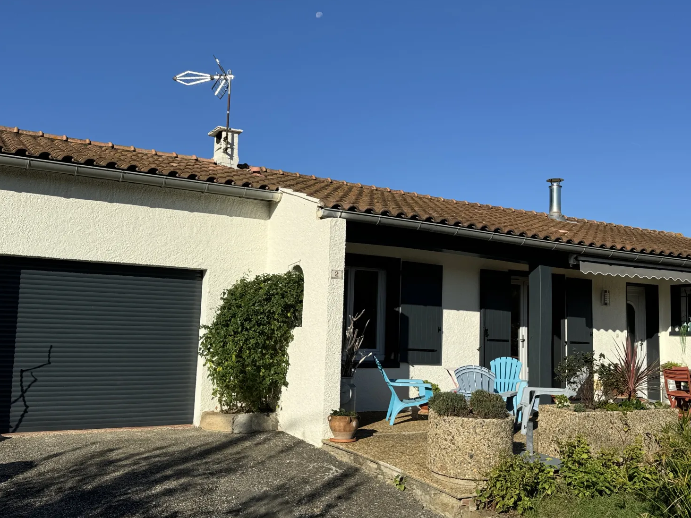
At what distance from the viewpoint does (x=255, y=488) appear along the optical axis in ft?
20.4

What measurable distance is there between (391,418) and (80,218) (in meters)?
5.05

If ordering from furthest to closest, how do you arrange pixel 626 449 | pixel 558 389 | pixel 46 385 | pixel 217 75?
pixel 217 75 → pixel 46 385 → pixel 558 389 → pixel 626 449

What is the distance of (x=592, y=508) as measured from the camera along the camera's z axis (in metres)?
5.28

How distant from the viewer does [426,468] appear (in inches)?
254

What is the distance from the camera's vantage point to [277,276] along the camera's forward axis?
916cm

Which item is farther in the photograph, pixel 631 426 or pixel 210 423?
pixel 210 423

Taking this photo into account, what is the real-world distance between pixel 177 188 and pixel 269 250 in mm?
1679

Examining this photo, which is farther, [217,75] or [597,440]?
[217,75]

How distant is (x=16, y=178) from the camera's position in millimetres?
8305

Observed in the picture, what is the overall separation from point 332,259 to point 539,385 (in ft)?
12.8

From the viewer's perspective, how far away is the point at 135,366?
9.13 meters

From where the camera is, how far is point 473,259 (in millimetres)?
11152

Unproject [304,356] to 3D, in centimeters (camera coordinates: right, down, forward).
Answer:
(-54, 131, 839)

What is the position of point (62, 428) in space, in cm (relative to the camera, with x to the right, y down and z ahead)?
(-380, 228, 866)

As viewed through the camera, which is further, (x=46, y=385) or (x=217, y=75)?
(x=217, y=75)

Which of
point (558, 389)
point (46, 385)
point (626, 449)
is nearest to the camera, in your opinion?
point (626, 449)

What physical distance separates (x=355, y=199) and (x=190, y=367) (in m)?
3.53

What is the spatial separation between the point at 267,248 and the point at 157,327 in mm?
2014

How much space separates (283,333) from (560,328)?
5.56m

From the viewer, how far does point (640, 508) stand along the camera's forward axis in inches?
205

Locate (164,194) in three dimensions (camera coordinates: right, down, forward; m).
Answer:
(-2.60, -0.92, 9.19)

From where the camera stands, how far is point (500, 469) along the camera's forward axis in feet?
18.7
